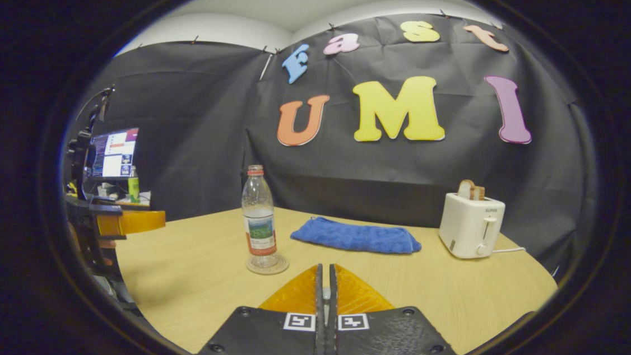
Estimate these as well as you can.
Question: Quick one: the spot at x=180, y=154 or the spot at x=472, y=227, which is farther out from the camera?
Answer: spot at x=180, y=154

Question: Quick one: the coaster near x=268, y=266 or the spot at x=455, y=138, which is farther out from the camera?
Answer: spot at x=455, y=138

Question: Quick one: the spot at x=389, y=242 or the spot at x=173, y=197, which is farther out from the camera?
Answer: spot at x=173, y=197

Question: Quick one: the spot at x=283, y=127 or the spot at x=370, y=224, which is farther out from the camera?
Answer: spot at x=283, y=127

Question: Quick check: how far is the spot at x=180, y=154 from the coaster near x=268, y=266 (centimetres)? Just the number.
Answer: 117

